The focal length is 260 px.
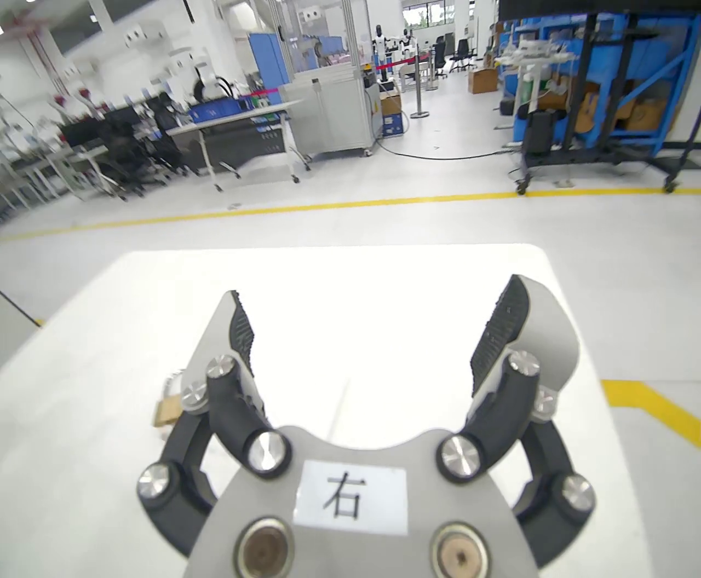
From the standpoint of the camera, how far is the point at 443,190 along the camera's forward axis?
89.30 inches

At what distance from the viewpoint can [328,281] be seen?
1.518 ft

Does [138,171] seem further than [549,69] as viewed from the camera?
Yes

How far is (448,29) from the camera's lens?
572.5cm

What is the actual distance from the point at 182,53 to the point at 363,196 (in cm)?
343.1

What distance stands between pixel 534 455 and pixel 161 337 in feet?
1.753

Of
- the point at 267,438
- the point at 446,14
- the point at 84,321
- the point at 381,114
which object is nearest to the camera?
the point at 267,438

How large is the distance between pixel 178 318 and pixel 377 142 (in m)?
3.854

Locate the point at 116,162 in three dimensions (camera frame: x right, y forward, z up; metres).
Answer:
(-3.595, 3.715, 1.706)

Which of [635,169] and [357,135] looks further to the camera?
[357,135]

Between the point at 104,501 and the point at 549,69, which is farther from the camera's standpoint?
the point at 549,69

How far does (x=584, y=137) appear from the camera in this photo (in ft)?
7.190

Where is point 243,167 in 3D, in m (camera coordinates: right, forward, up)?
(-1.634, 3.873, 1.609)

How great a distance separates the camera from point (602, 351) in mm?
974

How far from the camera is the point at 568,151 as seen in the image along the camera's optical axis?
196.5 cm

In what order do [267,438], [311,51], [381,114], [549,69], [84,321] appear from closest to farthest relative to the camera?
[267,438], [84,321], [549,69], [311,51], [381,114]

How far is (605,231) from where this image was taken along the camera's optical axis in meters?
1.447

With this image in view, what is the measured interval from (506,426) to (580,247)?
1.822 m

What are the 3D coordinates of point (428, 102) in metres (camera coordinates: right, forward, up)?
(1.496, 5.095, 3.420)

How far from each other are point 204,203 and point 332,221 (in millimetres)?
1879

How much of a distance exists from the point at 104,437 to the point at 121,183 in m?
5.255

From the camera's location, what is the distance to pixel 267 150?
3.025 m

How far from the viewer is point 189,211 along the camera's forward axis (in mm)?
2964
